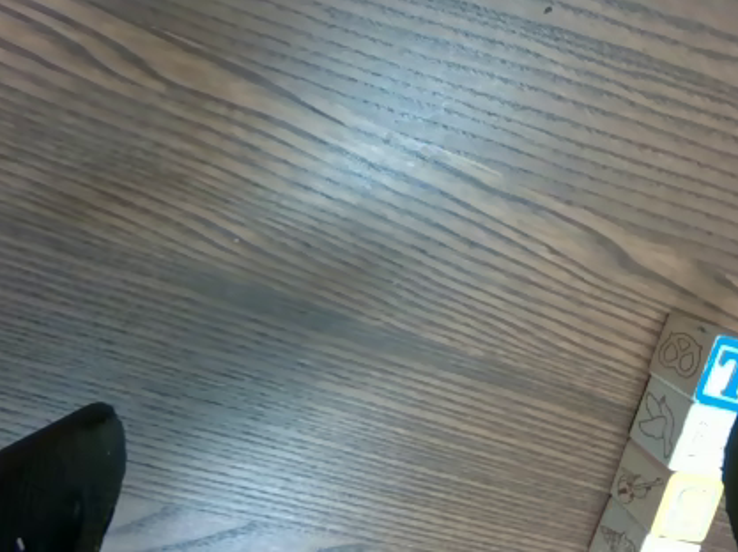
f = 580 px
Q: In the image seen by the wrist camera, must the arm shift upward or downward to aim at the pale wooden cube at (668, 498)?
A: down
Q: How far back from the lens is the pale wooden cube at (668, 498) (cm)?
A: around 23.9 cm
Q: From the jaws, how far left or right is the pale wooden cube at (668, 498) (cm)?
A: right 10.6 cm
